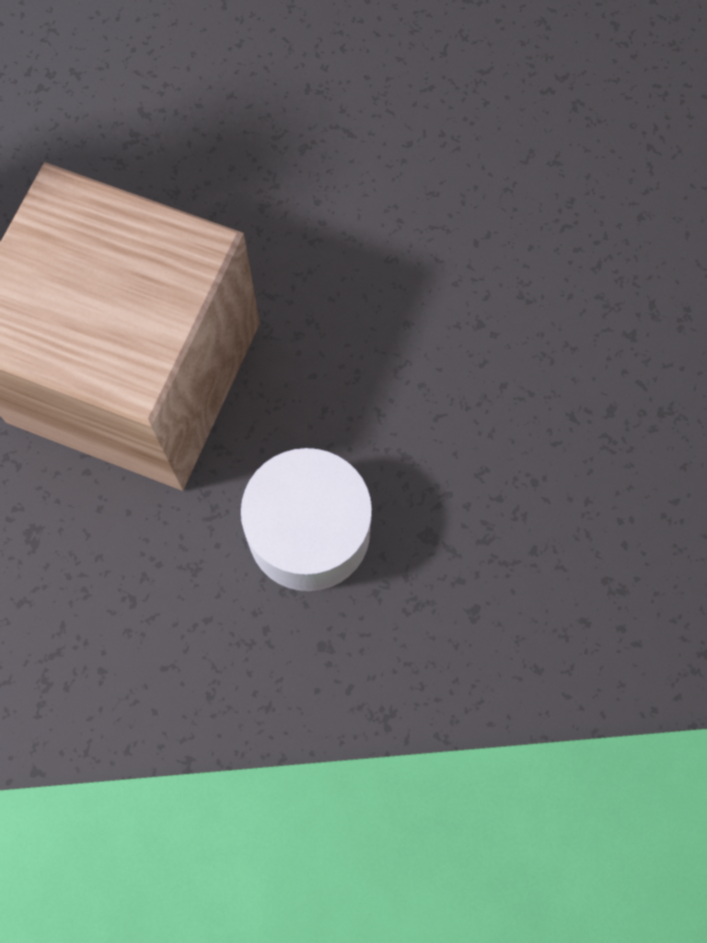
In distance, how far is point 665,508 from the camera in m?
0.35

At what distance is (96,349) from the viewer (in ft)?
0.97

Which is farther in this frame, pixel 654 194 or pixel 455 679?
pixel 654 194

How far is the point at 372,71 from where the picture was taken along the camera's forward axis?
1.294 ft

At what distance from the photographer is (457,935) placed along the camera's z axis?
30.8 centimetres

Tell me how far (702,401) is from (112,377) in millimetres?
183

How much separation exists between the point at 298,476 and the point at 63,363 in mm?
73

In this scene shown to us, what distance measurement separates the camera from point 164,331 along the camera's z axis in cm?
29.9

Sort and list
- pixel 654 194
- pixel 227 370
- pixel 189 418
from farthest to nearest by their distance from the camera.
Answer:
pixel 654 194 → pixel 227 370 → pixel 189 418

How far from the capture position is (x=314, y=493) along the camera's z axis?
323 millimetres

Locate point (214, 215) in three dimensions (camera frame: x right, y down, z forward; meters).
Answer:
(-0.046, -0.085, 0.377)

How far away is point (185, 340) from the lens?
0.977ft

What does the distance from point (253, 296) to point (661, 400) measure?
0.13 metres

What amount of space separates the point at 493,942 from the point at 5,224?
10.56 inches

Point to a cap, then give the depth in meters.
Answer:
[307, 518], 0.321 meters

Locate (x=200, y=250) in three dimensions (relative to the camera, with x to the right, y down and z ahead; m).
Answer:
(-0.041, -0.059, 0.306)

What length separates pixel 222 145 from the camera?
385 mm

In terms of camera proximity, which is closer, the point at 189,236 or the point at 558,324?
the point at 189,236
